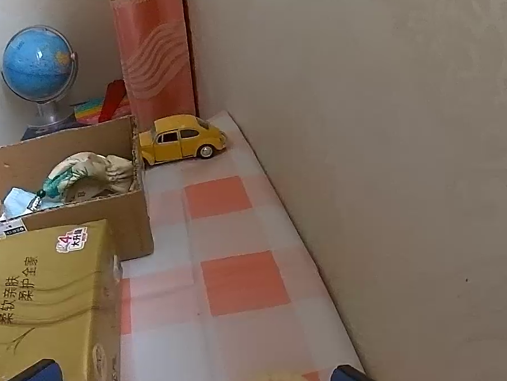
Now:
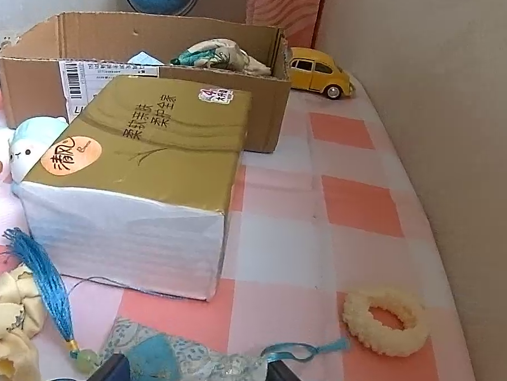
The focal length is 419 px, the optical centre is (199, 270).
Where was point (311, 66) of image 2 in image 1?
[177, 135]
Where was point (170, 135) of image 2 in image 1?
[36, 310]
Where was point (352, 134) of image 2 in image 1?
[229, 197]
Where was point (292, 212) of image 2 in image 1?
[178, 317]
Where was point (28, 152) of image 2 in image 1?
out of view
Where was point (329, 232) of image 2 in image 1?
[214, 327]
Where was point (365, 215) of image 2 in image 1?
[249, 293]
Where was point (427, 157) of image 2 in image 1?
[301, 203]
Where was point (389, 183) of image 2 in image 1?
[271, 242]
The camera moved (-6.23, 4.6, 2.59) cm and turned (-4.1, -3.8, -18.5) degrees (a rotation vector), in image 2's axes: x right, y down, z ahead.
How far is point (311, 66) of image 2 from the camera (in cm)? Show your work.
In image 1: (177, 135)
Lens distortion: too large to triangulate
Depth ≈ 39.0 cm
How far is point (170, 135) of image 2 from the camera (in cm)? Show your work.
In image 1: (36, 310)
Lens distortion: too large to triangulate
Depth ≈ 20.2 cm
